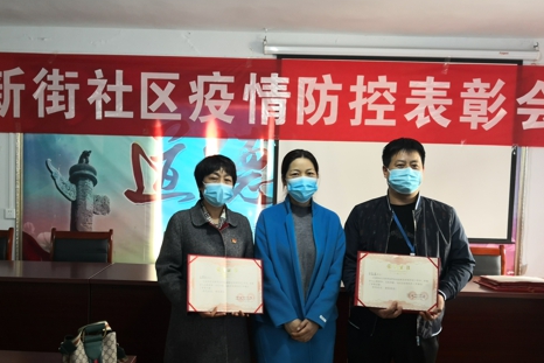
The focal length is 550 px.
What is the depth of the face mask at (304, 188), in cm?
263.0
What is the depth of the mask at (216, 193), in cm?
258.0
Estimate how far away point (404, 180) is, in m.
2.558
